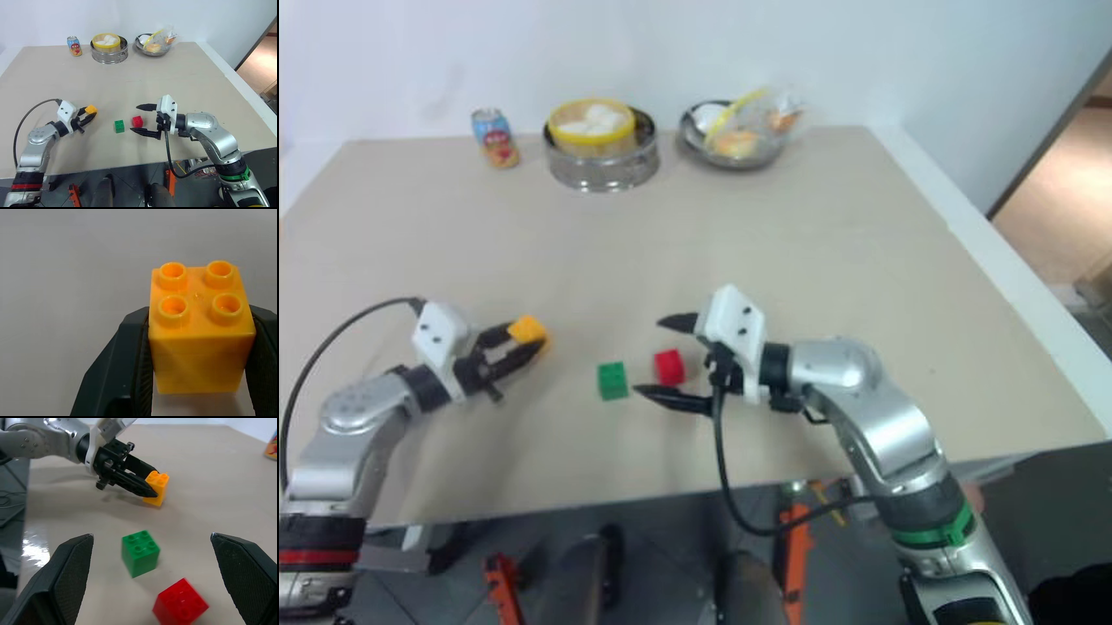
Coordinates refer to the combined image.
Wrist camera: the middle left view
Operator: Need the studded cube at pixel (200, 328)'s length. [cm]
Robot: 4.7
Operator: How wide should I open the fingers to get around the studded cube at pixel (200, 328)? [cm]
Robot: 3.1
Operator: So how far away from us is the studded cube at pixel (200, 328) in this picture? [cm]
Robot: 7.6
